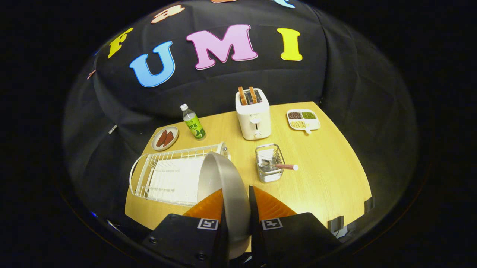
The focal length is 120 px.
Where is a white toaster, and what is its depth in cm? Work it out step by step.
Location: (252, 112)
Edge pixels: (237, 116), (269, 111)
Span in the image = √((269 - 237)² + (116 - 111)²) = 32 px
True span ≈ 11.7 cm
Distance = focal length · true span / span in the image = 120 · 11.7 / 32 = 43.9 cm
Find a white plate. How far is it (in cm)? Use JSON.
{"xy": [171, 128], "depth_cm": 67.0}
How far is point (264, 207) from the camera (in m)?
0.088
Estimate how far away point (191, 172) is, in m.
0.442
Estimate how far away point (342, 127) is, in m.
0.721
